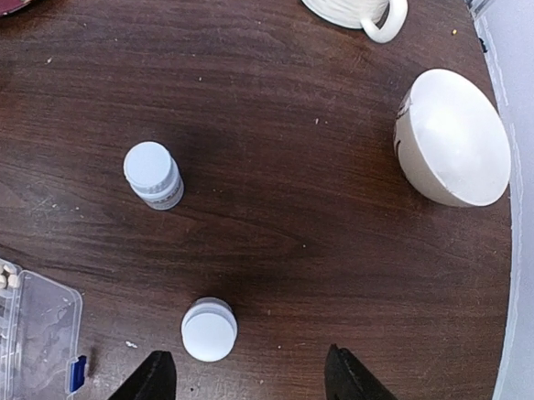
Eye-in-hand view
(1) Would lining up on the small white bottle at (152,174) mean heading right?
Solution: no
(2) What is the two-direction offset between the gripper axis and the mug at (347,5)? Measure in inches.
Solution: right 3.9, up 6.4
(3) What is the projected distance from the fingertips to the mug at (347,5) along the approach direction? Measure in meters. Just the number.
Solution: 0.247
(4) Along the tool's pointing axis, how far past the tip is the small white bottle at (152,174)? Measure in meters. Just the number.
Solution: 0.102
